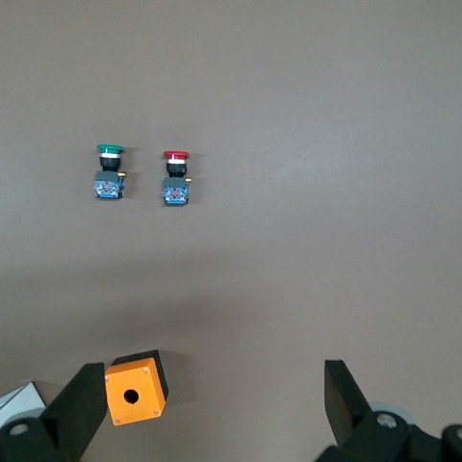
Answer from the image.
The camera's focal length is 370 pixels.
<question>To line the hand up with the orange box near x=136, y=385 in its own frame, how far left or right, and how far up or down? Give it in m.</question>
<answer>Move the gripper 0.136 meters to the left and 0.203 meters down.</answer>
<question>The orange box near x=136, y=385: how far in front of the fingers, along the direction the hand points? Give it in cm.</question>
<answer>35.1 centimeters or so.</answer>
